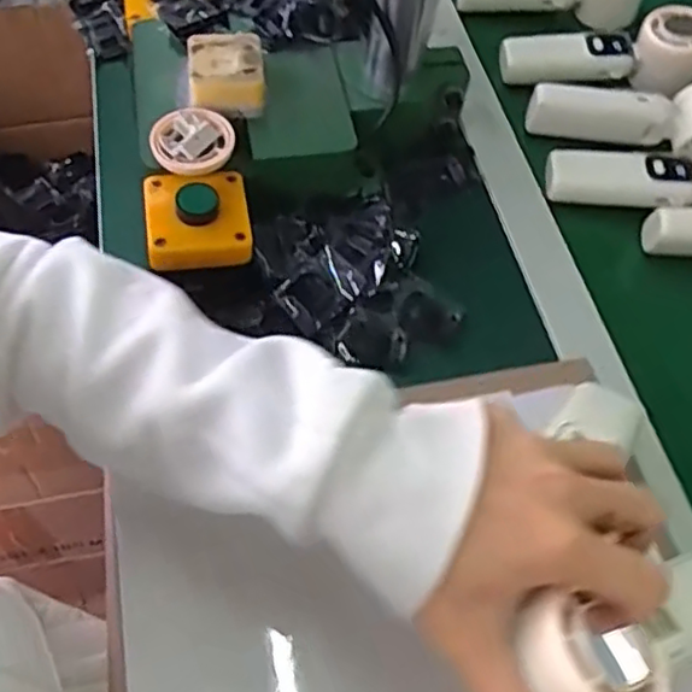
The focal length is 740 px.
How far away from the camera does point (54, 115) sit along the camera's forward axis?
2.703 ft

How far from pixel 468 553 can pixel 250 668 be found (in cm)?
17.0

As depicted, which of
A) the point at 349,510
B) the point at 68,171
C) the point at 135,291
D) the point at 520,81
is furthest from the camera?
the point at 68,171

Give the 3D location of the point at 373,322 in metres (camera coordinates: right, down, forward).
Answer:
(0.017, -0.017, 0.512)

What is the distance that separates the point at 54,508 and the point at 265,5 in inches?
17.84

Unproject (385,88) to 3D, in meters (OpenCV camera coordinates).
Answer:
(0.029, -0.194, 0.554)

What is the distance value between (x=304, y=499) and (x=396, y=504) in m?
0.04

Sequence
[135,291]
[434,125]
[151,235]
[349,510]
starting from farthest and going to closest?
1. [434,125]
2. [151,235]
3. [135,291]
4. [349,510]

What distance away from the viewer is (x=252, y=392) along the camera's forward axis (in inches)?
12.22

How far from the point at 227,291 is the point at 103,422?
0.18 meters

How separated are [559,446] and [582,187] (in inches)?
11.62

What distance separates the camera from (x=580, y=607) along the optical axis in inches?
12.40

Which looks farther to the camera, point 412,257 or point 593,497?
point 412,257

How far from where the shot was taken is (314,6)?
0.56 m

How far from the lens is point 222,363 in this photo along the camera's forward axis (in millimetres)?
321

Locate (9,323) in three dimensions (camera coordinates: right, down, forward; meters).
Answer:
(-0.155, -0.010, 0.328)

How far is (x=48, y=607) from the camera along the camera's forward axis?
47.2 centimetres

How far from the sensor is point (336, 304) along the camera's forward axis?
0.50m

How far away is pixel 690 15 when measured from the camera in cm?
62.0

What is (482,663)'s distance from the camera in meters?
0.30

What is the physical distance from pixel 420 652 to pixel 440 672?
0.046 ft

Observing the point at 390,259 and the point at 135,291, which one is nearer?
the point at 135,291

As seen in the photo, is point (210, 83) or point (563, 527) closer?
point (563, 527)
